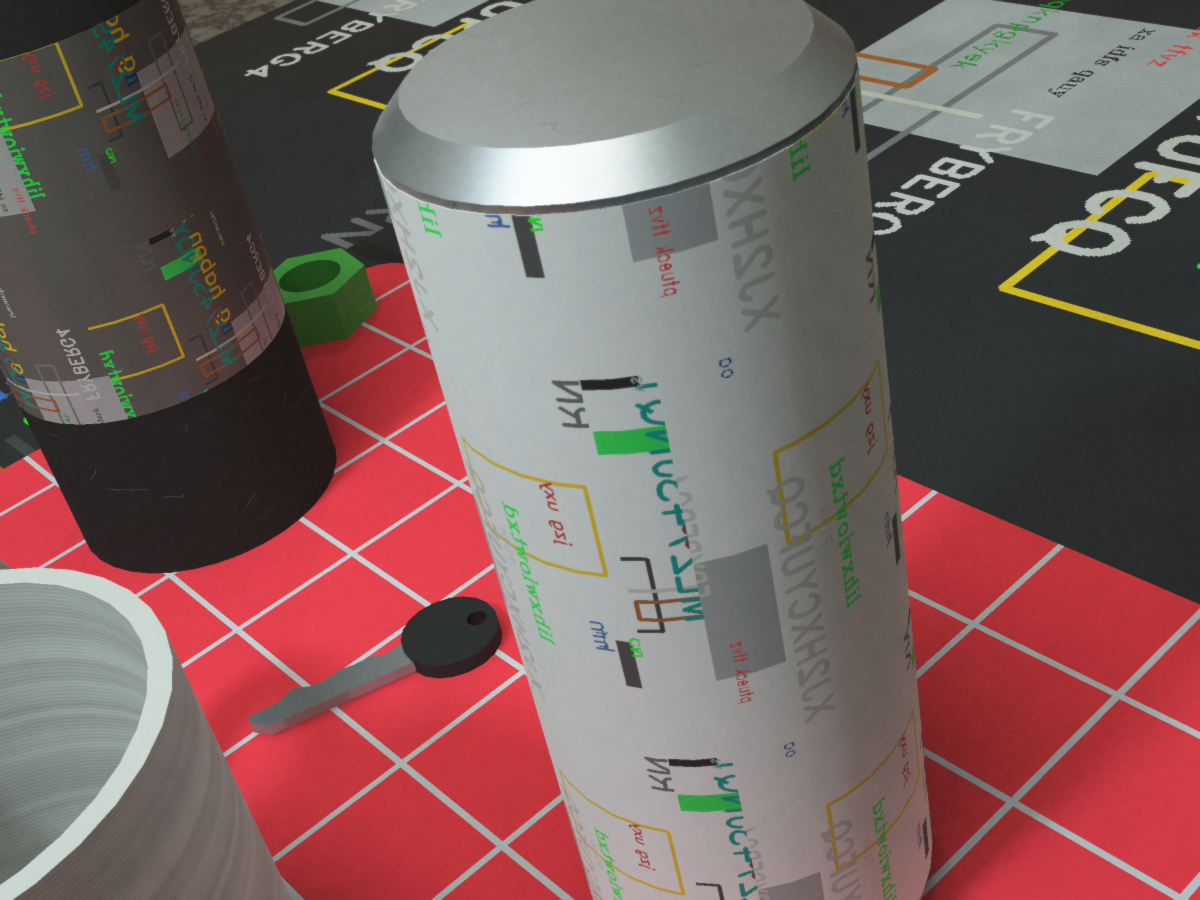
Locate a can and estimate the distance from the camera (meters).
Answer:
(678, 430), 0.161 meters

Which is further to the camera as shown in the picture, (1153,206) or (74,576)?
(1153,206)

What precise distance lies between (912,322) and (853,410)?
196 millimetres

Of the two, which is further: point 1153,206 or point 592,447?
point 1153,206

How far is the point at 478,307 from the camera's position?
0.520 ft

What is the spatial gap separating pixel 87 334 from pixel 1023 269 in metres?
0.214

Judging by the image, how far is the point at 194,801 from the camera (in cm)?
18.0

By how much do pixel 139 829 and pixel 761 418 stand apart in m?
0.081

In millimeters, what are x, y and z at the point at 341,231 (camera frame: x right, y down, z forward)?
(-77, -65, 459)

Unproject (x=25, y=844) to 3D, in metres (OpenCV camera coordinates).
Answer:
(-0.085, 0.058, 0.228)

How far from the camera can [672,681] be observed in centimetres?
18.2

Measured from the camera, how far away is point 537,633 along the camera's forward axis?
190 mm

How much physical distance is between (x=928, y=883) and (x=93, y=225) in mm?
188

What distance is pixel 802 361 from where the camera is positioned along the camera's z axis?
162mm

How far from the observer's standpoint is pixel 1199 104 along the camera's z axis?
42.2 cm

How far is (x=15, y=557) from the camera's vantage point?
1.146 feet

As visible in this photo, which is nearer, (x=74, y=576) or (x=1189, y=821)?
(x=74, y=576)

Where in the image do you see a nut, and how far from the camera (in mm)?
(325, 295), 395 mm

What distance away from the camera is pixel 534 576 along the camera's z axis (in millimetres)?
182
